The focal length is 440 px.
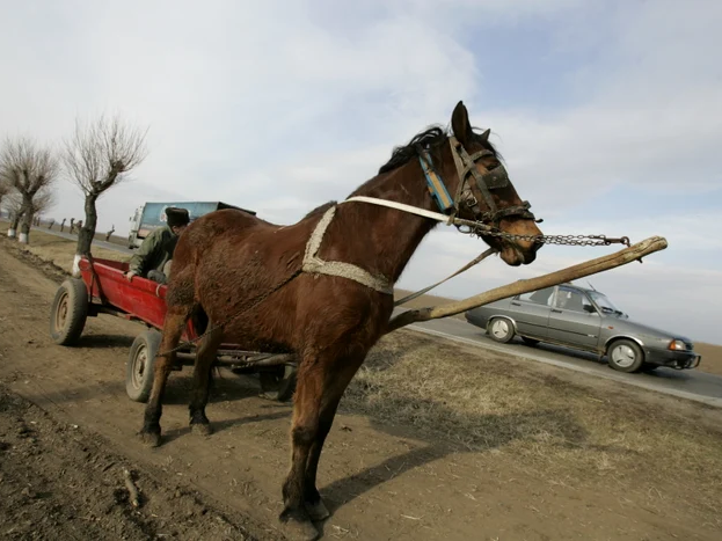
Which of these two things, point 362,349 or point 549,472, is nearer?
point 362,349

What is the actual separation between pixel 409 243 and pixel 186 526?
223 centimetres

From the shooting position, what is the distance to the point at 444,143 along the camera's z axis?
2.89 meters

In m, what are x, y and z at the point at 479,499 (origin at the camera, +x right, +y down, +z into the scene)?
(0.96, 1.87, 3.52)

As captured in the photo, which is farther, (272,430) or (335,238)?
(272,430)

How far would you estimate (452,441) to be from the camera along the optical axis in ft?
16.0

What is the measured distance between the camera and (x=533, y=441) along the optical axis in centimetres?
507

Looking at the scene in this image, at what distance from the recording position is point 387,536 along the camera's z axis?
2.91 m

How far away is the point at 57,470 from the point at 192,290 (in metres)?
1.61

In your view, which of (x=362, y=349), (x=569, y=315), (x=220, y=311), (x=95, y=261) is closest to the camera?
(x=362, y=349)

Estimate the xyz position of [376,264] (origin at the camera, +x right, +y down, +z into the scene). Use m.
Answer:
(0.10, -0.04, 2.79)

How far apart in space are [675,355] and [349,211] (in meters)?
10.3

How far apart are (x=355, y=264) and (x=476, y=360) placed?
6.62 metres

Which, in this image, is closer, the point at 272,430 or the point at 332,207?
the point at 332,207

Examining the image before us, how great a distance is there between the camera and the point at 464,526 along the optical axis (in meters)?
3.12

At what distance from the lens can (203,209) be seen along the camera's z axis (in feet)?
69.0

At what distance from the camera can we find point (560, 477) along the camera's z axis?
4140mm

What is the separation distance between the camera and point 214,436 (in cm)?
420

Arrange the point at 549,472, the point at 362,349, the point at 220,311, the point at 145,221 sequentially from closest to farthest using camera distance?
the point at 362,349
the point at 220,311
the point at 549,472
the point at 145,221

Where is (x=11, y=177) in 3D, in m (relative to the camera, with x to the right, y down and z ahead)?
(-25.32, -6.73, 32.57)

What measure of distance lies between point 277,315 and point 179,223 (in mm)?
3432

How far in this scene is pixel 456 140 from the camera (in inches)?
110

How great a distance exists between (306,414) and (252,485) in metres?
1.00
